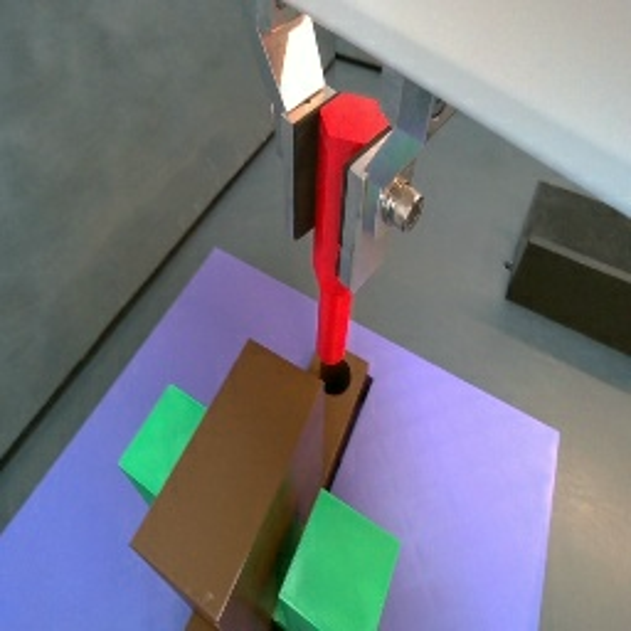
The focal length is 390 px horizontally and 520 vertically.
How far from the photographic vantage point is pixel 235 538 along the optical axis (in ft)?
0.345

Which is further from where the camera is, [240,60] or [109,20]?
[240,60]

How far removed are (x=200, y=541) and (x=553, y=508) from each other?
8.97 inches

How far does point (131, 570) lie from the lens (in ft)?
0.572

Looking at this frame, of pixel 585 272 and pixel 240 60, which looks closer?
pixel 585 272

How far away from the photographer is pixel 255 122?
0.420 metres

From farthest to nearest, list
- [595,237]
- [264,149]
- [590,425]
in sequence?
[264,149] > [595,237] > [590,425]

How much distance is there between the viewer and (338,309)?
0.176 m

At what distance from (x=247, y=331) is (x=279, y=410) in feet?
0.393

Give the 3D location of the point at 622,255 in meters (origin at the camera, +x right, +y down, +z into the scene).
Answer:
(0.261, -0.039, 0.317)

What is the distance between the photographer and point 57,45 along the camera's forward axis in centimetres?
29.9

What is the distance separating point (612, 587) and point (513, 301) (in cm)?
16.0

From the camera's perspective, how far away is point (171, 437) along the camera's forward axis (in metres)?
0.146

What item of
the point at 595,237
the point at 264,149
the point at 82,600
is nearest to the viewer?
the point at 82,600

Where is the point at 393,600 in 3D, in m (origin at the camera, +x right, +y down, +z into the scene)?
(0.037, 0.092, 0.167)

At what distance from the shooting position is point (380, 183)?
11.4cm

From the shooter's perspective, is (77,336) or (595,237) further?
(595,237)

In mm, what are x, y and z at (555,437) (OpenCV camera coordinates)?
(131, 47, 202)

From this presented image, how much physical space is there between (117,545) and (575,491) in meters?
0.266

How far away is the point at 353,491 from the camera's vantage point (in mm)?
190

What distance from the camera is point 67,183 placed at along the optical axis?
29.3 centimetres

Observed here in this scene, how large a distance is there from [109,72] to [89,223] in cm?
10.2

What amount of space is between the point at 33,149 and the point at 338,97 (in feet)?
0.851
